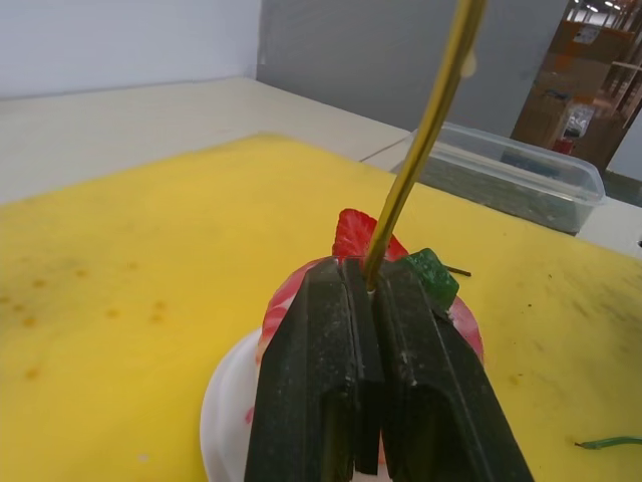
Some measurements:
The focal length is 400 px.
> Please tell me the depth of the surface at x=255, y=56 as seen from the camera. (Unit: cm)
84.7 cm
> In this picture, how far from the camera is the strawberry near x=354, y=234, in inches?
5.6 in
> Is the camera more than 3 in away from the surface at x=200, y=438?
Yes
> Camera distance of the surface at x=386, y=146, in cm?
58.9 cm
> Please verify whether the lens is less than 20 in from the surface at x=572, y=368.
Yes
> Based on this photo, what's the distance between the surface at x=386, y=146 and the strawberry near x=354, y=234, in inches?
18.7 in
